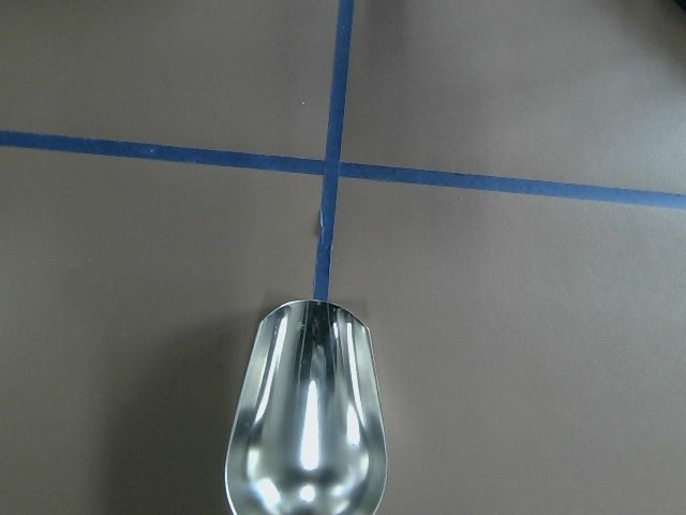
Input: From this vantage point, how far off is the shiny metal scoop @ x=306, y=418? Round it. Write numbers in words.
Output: Thirty-one centimetres.
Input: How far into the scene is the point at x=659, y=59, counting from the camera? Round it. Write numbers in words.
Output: Thirty-four centimetres.
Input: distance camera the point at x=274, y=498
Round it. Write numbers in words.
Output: Thirty centimetres.
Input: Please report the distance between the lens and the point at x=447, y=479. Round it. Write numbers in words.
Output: Thirty-four centimetres.
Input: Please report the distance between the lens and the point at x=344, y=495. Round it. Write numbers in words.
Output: Thirty centimetres.
